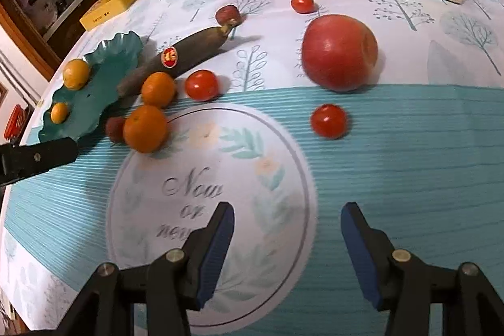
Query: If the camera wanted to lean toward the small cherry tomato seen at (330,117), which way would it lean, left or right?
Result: Right.
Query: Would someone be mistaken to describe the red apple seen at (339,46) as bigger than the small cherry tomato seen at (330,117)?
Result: No.
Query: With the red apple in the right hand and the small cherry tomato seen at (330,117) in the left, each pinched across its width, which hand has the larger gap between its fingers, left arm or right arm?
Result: Right arm.
